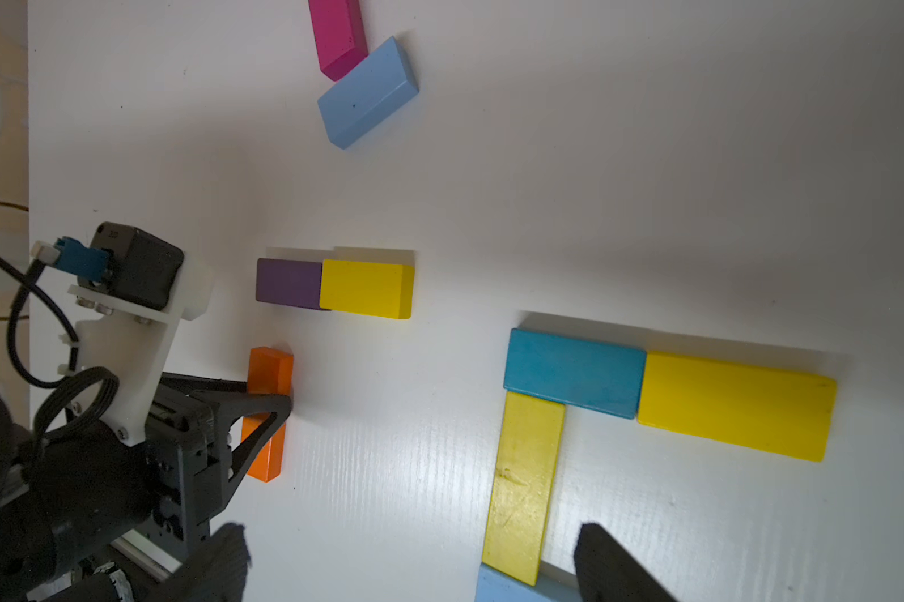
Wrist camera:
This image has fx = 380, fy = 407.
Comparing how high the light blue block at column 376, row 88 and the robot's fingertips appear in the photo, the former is higher.
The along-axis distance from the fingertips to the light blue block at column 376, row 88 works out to 19.4cm.
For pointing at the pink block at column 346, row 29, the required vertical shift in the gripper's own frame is up.
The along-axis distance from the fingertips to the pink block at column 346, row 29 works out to 21.8cm.
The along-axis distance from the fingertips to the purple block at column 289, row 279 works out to 18.3cm.
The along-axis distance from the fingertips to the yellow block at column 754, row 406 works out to 6.0cm.
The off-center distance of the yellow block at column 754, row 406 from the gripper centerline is 13.6cm right.
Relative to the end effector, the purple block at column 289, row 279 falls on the left.
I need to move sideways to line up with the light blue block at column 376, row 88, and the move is 1.9cm left.
